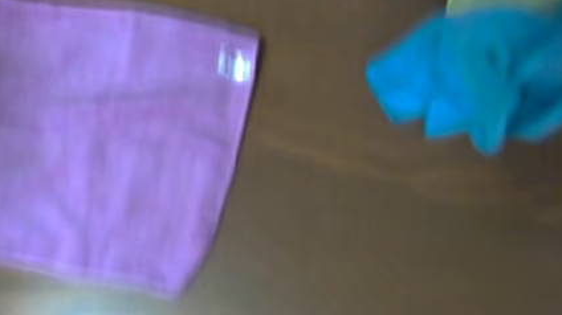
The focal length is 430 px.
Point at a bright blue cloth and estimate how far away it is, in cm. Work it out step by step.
Pixel: (500, 70)
Edge pixels: (497, 9), (517, 139)
Apparent span = √((517 - 497)² + (139 - 9)²) = 132 px
True span ≈ 12.0 cm
Distance from the camera = focal length · true span / apparent span = 430 · 12.0 / 132 = 39.1 cm
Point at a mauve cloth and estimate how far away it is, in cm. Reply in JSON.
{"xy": [105, 109], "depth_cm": 45.6}
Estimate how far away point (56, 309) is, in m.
0.436
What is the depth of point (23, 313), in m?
0.439
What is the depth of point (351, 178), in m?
0.424
